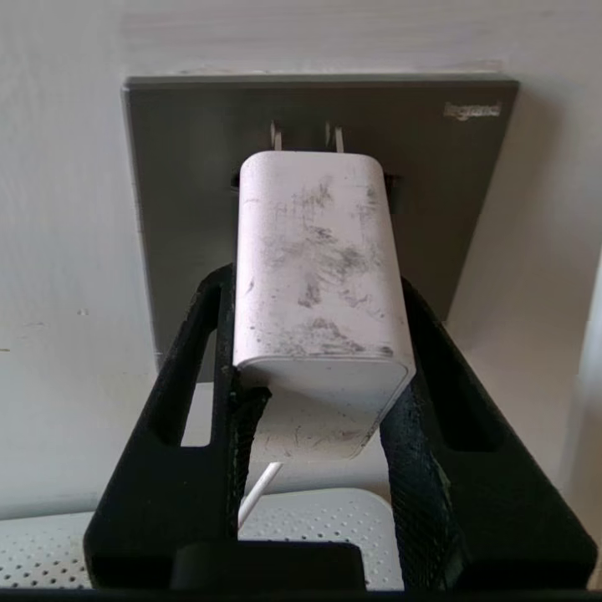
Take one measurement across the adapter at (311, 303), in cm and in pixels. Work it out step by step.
True size ~ 3.0 cm
Opposite edges: (235, 316), (402, 289)
Apparent size = sqrt((402 - 235)**2 + (316 - 289)**2) = 169 px
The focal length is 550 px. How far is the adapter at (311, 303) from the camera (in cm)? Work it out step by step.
Distance from the camera = focal length * true size / apparent size = 550 * 3.0 / 169 = 9.8 cm
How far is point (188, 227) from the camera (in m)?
0.14
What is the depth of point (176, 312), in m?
0.15
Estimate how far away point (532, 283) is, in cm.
17.2
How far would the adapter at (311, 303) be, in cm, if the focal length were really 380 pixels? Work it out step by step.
Distance from the camera = focal length * true size / apparent size = 380 * 3.0 / 169 = 6.7 cm
